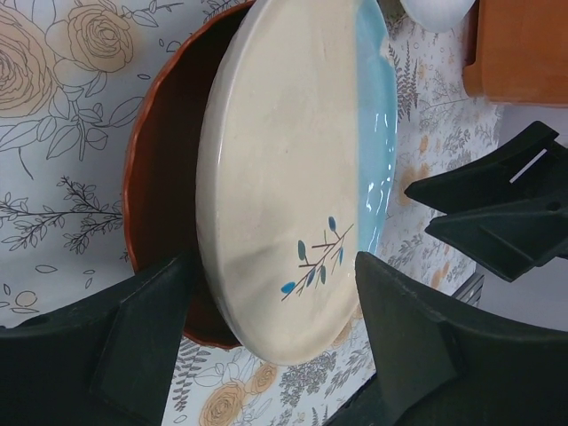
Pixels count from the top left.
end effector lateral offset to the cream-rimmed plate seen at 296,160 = 1 cm to the right
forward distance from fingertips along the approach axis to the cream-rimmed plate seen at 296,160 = 4 cm
